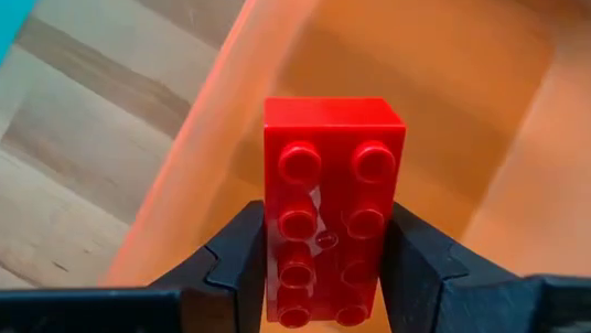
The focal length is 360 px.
Operator: Is pixel (505, 133) set back farther from the camera than pixel (277, 206)? True or false?
Robot: True
Operator: What is the direct line distance between pixel (277, 206) and pixel (356, 105)?
Robot: 3.1 cm
Operator: How far is pixel (269, 1) from where the picture was taken?
Robot: 15.5 cm
Operator: Tell me the distance from the viewpoint to pixel (501, 56).
Robot: 15.9 cm
Operator: how far away is pixel (162, 246) from the camera in this shot
Robot: 16.0 cm
Operator: Range to pixel (356, 105)?
Robot: 8.8 cm
Operator: how far away is pixel (486, 31) from the camera in this shot
Robot: 15.8 cm
Operator: How long would a straight line from pixel (486, 31) to pixel (505, 133) be?
Robot: 4.6 cm
